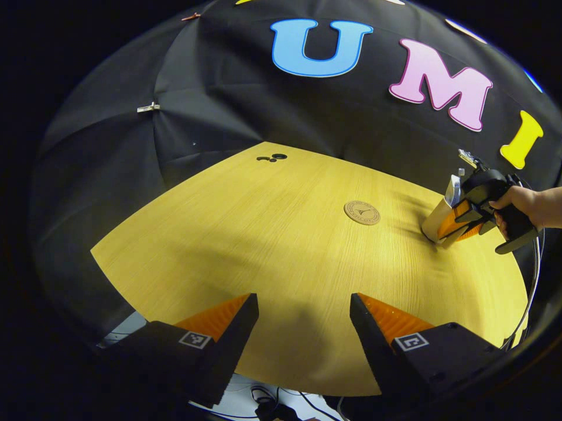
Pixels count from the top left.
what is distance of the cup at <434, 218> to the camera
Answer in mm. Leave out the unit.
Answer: 338
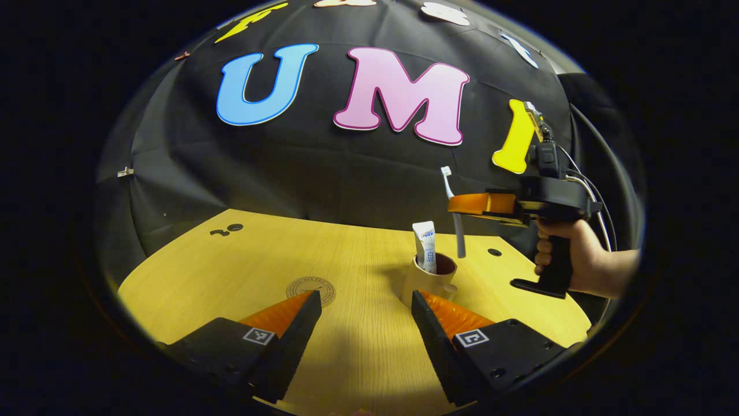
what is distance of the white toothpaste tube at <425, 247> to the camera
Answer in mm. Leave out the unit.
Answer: 273
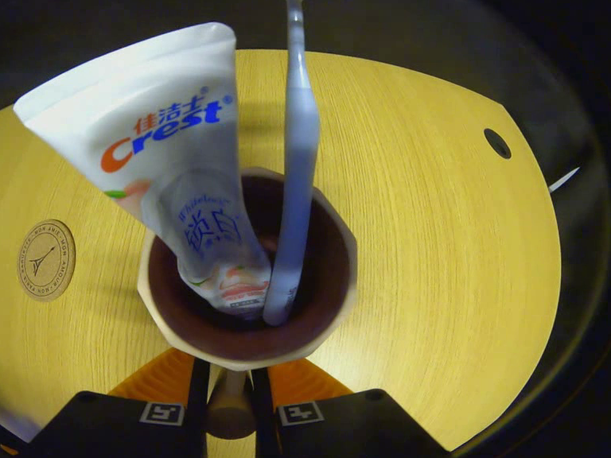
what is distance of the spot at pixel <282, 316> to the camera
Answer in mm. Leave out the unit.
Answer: 113
